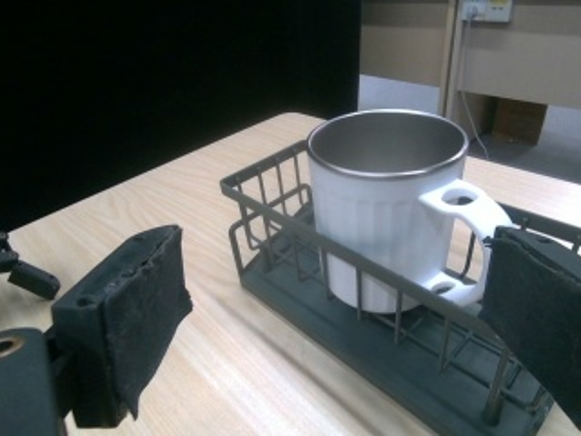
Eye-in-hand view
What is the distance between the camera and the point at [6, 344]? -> 6.0 cm
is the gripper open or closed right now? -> open
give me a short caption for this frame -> White mug in a dark wire basket
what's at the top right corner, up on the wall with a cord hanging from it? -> a power outlet with a plug
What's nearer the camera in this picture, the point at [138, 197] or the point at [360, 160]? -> The point at [360, 160]
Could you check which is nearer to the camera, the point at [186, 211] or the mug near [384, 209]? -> The mug near [384, 209]
